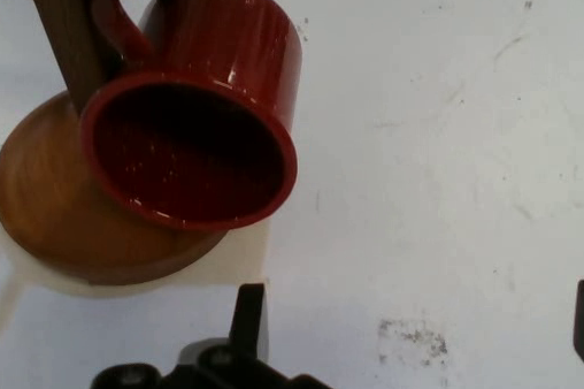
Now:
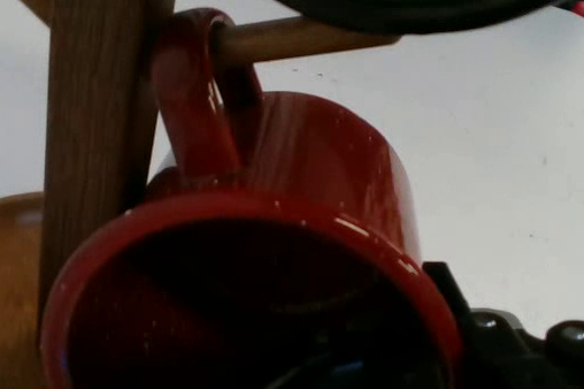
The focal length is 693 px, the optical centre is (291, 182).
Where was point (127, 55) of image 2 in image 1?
[77, 4]
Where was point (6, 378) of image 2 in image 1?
[90, 201]
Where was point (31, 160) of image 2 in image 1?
hidden
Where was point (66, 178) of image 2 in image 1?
[75, 79]
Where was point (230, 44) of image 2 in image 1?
out of view
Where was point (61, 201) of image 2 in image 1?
[78, 92]
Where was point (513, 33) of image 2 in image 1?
out of view
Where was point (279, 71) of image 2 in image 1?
out of view
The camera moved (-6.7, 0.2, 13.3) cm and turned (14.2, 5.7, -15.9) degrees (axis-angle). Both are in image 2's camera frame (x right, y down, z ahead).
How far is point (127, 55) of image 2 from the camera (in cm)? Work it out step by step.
Same point in image 1: (77, 4)
Lens distortion: small
Corrected for the turn = (77, 4) rotated by (-14.2, -5.7, 15.9) degrees = (44, 114)
Disparity in x = 44 - 127 = -83 px
Pixels from centre = 44 - 291 = -247 px
Depth = (focal length * move right - pixels from centre * move ahead) / disparity = (693 * (-6.7) - (-247) * 13.3) / (-83) = (-4643.1 - (-3285.1)) / (-83) = -1358 / (-83) = 16.4 cm
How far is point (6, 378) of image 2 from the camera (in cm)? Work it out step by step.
Same point in image 1: (90, 201)
Lens distortion: small
Corrected for the turn = (90, 201) rotated by (-14.2, -5.7, 15.9) degrees = (-16, 309)
Disparity in y = 309 - 378 = -69 px
Pixels from centre = 309 - 182 = 127 px
Depth = (focal length * move down - pixels from centre * move ahead) / disparity = (693 * 0.2 - 127 * 13.3) / (-69) = (138.6 - 1689.1) / (-69) = -1550.5 / (-69) = 22.5 cm
